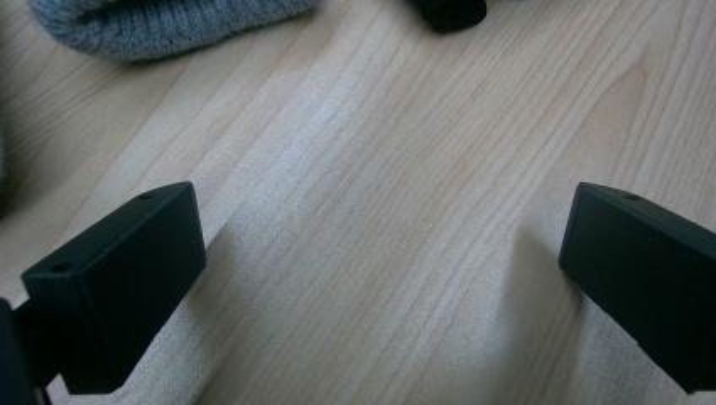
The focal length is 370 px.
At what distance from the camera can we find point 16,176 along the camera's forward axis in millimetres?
104

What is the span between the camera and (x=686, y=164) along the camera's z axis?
4.32 inches

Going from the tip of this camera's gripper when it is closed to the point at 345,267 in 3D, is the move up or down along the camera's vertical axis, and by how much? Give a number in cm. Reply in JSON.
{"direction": "down", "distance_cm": 2.2}

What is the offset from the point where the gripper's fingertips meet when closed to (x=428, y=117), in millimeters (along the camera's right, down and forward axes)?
(17, -22, 7)

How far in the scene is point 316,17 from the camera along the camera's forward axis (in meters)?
0.130

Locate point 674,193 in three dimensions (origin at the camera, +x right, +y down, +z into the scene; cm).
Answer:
(9.2, -0.3, 10.6)

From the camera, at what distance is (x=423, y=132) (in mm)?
112

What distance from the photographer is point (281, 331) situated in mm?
89

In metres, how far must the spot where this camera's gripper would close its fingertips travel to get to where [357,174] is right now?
0.006

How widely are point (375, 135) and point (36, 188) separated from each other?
98mm

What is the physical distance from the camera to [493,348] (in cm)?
8.8

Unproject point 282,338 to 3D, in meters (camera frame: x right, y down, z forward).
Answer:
(-0.018, 0.033, 0.089)

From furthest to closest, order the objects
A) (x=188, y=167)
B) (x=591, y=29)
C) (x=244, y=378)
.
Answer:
(x=591, y=29), (x=188, y=167), (x=244, y=378)

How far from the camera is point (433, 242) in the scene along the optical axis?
0.099 m

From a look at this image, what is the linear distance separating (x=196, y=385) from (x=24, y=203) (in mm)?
72

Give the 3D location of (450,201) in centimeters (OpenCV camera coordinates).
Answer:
(2.6, 0.0, 10.3)

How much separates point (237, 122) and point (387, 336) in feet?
0.250

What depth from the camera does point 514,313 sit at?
9.2 cm

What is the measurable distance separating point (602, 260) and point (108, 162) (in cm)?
12.9

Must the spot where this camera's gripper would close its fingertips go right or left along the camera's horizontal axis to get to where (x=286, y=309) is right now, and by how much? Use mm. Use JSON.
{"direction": "left", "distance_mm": 23}

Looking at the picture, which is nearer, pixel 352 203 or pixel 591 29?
pixel 352 203

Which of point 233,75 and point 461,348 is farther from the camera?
point 233,75

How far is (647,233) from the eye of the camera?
0.213 ft

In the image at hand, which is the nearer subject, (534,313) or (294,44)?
(534,313)

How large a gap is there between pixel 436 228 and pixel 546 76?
6.8 centimetres

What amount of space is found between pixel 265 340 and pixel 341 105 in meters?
0.072

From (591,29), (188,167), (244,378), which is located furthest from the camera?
(591,29)
